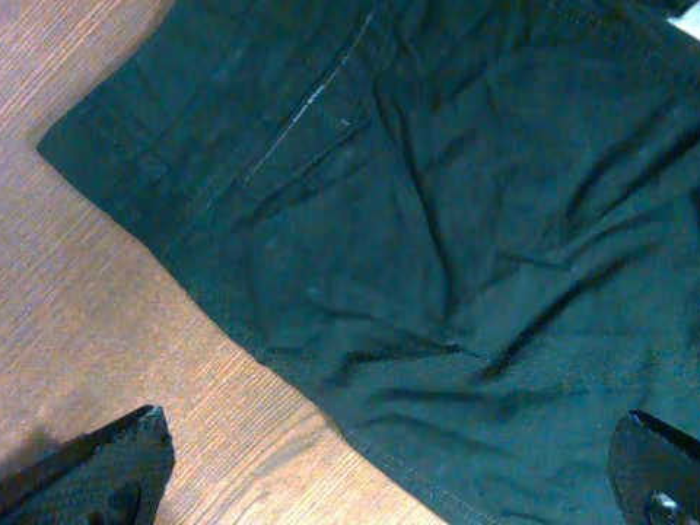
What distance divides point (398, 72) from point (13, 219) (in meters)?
0.257

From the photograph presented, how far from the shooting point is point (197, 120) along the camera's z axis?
0.301 m

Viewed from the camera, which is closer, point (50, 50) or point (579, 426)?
point (579, 426)

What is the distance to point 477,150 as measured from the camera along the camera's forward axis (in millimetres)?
289

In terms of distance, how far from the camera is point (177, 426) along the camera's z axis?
11.88 inches

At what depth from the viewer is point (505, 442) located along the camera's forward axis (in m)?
0.285

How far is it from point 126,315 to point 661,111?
360mm

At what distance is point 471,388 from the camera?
0.941 ft

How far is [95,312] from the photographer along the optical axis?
306 millimetres

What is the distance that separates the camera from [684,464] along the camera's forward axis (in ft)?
0.224

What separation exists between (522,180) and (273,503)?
25.4 centimetres

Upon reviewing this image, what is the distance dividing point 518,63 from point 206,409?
11.46 inches

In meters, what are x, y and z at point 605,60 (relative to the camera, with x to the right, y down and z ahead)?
(0.162, -0.128, 0.285)

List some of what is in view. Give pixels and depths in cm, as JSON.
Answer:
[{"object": "black fabric", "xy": [512, 219], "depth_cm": 28.7}]

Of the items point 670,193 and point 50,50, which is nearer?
point 670,193

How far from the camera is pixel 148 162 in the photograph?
0.996ft

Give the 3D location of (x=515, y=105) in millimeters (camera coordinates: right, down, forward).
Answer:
(104, -98, 288)
